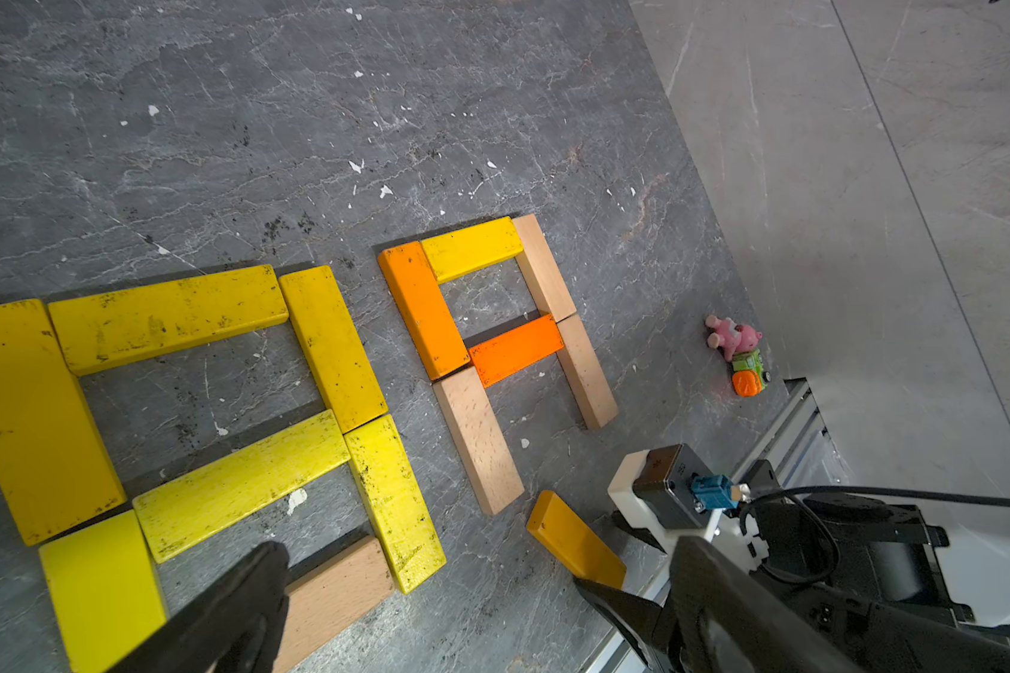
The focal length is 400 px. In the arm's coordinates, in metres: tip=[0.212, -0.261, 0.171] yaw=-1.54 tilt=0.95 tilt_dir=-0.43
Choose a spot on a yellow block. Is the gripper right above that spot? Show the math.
Yellow block: pixel (134, 324)
Going straight down, the gripper lands at: (329, 530)
Offset right in the image ~ -0.101 m
Offset up in the image ~ 0.086 m
Image right, in the arm's axes = (cos(yaw), sin(yaw)) = (cos(-1.54), sin(-1.54)) = (0.031, -1.000)
Image up, in the arm's axes = (-sin(yaw), cos(yaw)) = (1.000, 0.031)
Move = offset right * image right + offset up * image up = -0.101 * (0.031, -1.000) + 0.086 * (1.000, 0.031) = (0.083, 0.104) m
New position = tip + move = (0.212, -0.261) + (0.083, 0.104) = (0.295, -0.157) m
Length of the move = sqrt(0.083**2 + 0.104**2) = 0.133 m
Lined up (within 0.02 m)? 0.133 >= 0.02, so no
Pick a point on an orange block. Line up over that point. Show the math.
Orange block: pixel (406, 267)
Going straight down, the gripper lands at: (329, 530)
Offset right in the image ~ 0.026 m
Offset up in the image ~ 0.152 m
Image right, in the arm's axes = (cos(yaw), sin(yaw)) = (cos(-1.54), sin(-1.54)) = (0.031, -1.000)
Image up, in the arm's axes = (-sin(yaw), cos(yaw)) = (1.000, 0.031)
Move = offset right * image right + offset up * image up = 0.026 * (0.031, -1.000) + 0.152 * (1.000, 0.031) = (0.153, -0.021) m
New position = tip + move = (0.212, -0.261) + (0.153, -0.021) = (0.365, -0.282) m
Length of the move = sqrt(0.153**2 + (-0.021)**2) = 0.154 m
Already lined up (within 0.02 m)? 0.154 >= 0.02, so no
